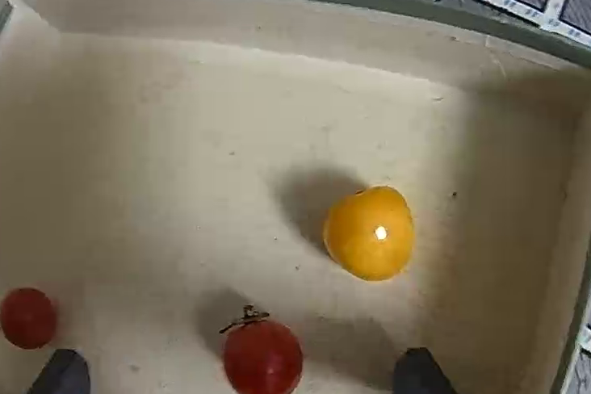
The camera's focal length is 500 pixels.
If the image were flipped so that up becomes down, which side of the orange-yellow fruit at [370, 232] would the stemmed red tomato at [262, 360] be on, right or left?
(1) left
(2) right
1

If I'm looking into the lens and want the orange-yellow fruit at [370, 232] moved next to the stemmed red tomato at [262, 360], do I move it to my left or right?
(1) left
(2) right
2

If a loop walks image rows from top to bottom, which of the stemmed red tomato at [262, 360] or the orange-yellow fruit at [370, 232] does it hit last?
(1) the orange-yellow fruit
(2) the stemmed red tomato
2

